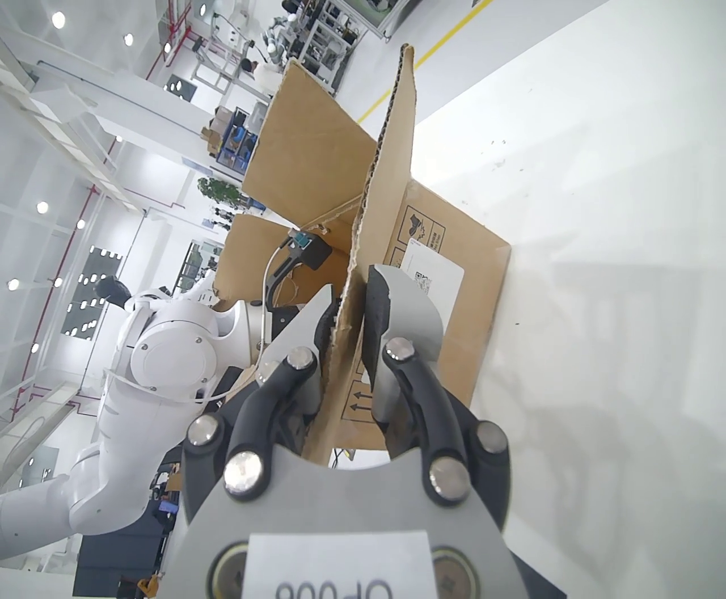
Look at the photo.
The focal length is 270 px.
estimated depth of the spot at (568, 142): 27.6 cm.
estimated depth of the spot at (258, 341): 29.0 cm.
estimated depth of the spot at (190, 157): 535.8 cm.
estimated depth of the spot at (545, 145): 29.9 cm.
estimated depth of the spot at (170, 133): 513.1 cm.
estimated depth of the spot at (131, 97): 482.1 cm.
